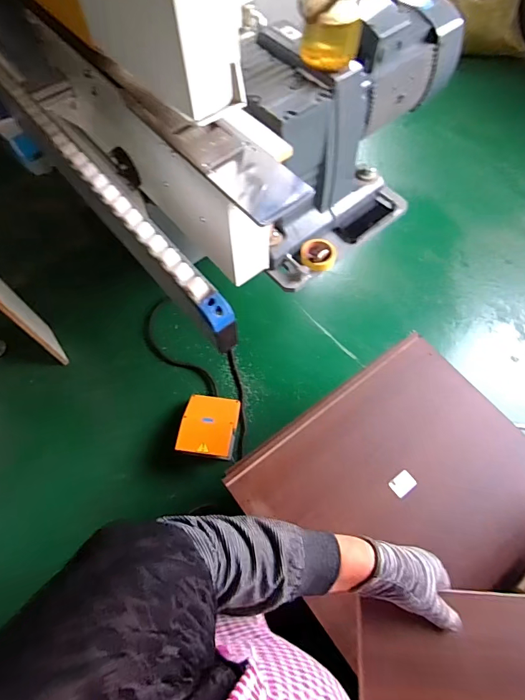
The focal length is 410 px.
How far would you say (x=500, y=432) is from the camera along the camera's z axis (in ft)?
3.852

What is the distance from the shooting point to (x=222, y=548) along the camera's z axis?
0.365 m

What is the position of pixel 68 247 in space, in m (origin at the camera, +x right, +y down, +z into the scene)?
(-0.787, -0.417, 1.652)

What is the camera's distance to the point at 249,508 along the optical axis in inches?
40.90

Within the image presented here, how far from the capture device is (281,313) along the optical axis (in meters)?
1.742

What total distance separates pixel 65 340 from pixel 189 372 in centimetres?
53.2

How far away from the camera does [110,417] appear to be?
1.546 meters

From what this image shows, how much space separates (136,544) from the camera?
10.92 inches

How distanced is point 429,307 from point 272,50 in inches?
48.69

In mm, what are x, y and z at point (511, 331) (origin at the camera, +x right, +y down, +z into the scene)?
(1154, -85, 1882)

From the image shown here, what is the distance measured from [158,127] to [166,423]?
39.63 inches

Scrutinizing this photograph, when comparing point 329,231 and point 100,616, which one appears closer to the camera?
point 100,616

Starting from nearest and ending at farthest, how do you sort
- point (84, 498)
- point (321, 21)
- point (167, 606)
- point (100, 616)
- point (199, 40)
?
point (100, 616), point (167, 606), point (199, 40), point (321, 21), point (84, 498)

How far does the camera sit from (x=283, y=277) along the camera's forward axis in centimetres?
113.7

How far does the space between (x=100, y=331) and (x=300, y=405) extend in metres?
0.874

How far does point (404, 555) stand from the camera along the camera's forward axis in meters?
0.437

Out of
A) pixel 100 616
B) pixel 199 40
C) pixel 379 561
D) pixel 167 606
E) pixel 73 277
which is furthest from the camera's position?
pixel 73 277

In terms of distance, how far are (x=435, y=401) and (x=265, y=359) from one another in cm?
67.2

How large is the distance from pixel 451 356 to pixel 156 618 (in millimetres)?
1838

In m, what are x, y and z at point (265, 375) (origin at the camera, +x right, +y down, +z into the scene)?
(0.011, 0.105, 1.641)

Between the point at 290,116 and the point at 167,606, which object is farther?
the point at 290,116

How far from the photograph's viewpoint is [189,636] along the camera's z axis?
0.219m
